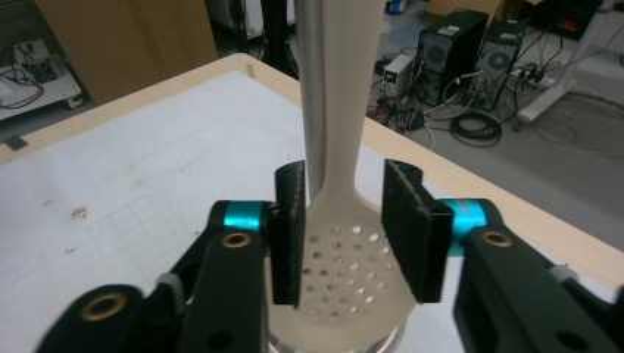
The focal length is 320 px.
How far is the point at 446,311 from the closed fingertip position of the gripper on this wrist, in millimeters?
234

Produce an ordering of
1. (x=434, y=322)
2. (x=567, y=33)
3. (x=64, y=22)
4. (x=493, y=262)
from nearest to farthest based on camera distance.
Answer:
(x=493, y=262) → (x=434, y=322) → (x=64, y=22) → (x=567, y=33)

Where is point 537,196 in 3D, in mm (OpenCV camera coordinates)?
(856, 77, 1202)

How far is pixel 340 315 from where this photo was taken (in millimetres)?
189

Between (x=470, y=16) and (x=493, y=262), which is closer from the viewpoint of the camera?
(x=493, y=262)

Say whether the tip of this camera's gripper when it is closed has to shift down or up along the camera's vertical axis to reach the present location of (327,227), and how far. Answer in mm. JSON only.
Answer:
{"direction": "down", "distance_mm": 21}

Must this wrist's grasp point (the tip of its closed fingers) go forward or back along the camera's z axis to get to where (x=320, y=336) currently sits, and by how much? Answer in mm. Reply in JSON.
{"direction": "forward", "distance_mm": 79}

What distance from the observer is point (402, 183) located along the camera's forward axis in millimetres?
95

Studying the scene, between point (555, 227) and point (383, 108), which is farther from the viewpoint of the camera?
point (383, 108)

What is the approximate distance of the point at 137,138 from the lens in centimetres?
48.1

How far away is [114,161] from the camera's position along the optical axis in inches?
17.61

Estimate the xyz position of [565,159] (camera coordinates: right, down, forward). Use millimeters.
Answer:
(1063, -69, 1328)

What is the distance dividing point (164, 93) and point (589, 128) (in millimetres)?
1781

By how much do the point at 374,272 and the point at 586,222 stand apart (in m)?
1.31

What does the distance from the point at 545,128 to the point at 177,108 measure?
1.61 metres

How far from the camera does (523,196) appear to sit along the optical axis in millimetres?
1206

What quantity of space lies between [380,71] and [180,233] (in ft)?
5.81

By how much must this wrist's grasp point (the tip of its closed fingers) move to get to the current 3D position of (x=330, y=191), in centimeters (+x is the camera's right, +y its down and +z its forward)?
(0.1, 0.2, 5.2)

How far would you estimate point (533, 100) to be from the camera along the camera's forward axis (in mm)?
1526

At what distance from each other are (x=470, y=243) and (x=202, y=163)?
411mm

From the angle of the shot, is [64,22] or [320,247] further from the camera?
[64,22]

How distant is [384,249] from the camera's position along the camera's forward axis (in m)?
0.18

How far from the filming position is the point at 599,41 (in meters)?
1.46

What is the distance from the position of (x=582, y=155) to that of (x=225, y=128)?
1.53 m

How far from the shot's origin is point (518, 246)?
2.59 inches

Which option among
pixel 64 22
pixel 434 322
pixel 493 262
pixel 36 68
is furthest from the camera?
pixel 36 68

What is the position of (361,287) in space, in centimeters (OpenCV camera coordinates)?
(2.9, 6.5, 18.5)
